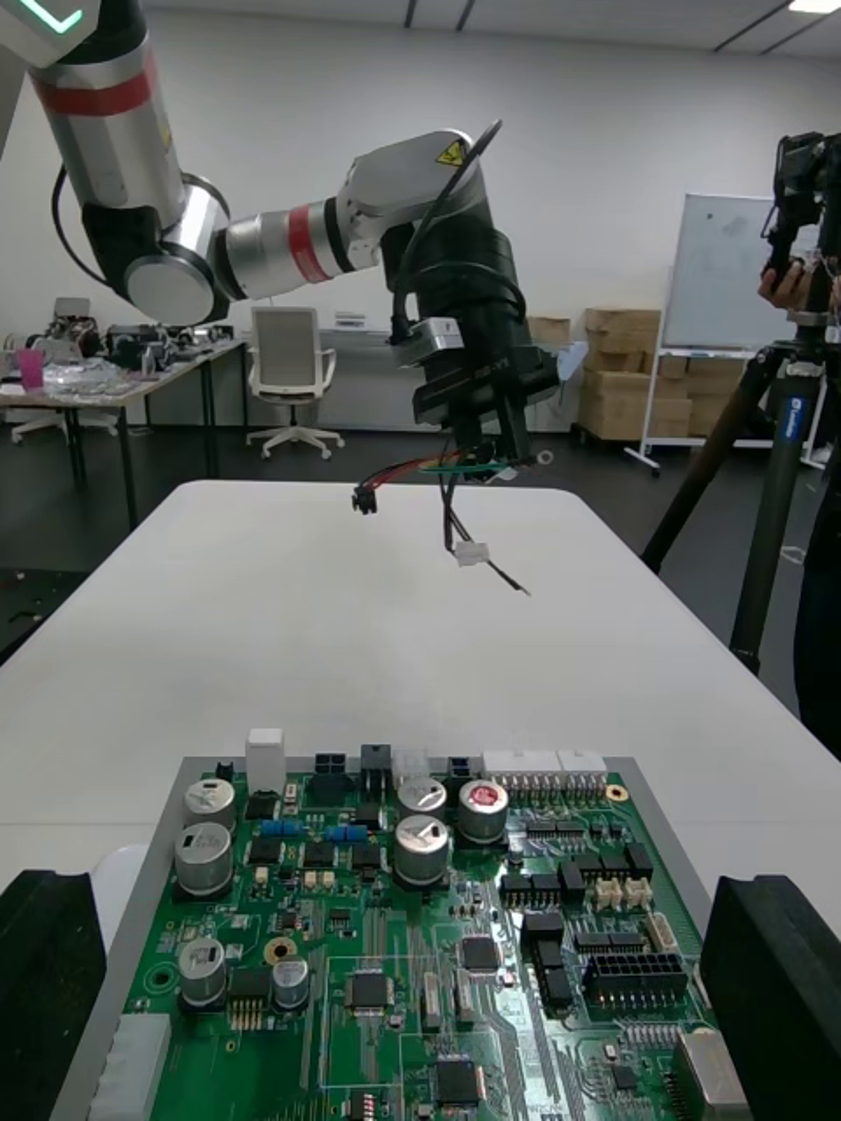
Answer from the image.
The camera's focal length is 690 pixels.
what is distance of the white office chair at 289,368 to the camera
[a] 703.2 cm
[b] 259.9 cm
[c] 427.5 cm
[c] 427.5 cm
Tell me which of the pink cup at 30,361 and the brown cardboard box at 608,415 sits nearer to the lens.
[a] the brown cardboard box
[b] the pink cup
[b] the pink cup
